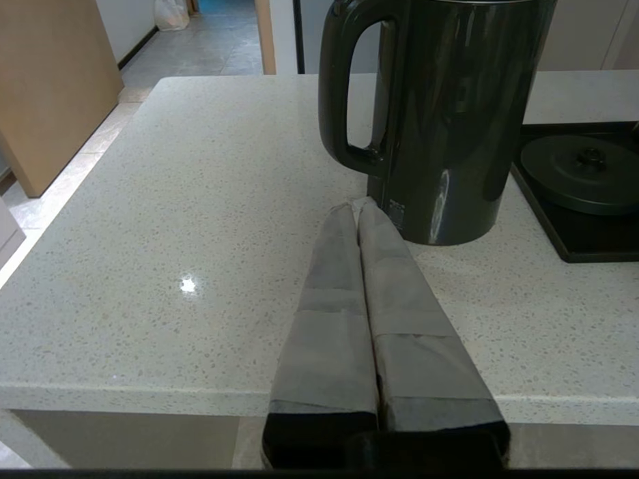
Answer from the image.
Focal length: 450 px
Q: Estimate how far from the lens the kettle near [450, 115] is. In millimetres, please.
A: 365 millimetres
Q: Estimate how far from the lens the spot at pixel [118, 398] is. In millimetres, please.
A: 346 millimetres
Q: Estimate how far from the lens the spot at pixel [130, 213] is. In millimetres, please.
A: 517 millimetres
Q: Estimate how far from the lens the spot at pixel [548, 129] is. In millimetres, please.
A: 606 millimetres
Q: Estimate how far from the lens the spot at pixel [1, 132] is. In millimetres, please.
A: 1976 millimetres
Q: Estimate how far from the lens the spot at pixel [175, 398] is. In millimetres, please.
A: 339 millimetres
